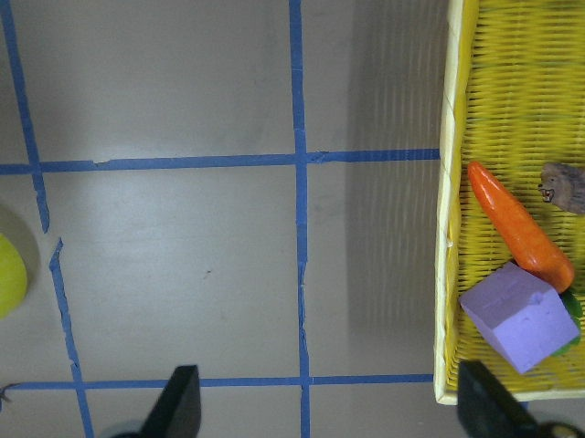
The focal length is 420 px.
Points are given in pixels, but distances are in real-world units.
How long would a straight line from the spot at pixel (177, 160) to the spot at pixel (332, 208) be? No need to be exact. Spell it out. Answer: one hundred forty-eight millimetres
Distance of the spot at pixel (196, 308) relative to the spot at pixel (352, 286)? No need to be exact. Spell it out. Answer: one hundred fifty-eight millimetres
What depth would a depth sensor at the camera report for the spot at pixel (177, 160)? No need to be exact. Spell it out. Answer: three hundred eighty-four millimetres
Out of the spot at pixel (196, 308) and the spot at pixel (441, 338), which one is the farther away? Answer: the spot at pixel (196, 308)
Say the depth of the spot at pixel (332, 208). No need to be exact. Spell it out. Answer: three hundred ninety-six millimetres
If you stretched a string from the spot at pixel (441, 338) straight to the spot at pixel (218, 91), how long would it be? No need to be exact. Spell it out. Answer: two hundred eighty-five millimetres
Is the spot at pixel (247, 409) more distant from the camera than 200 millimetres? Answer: yes
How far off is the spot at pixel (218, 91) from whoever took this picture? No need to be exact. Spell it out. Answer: three hundred sixty-seven millimetres
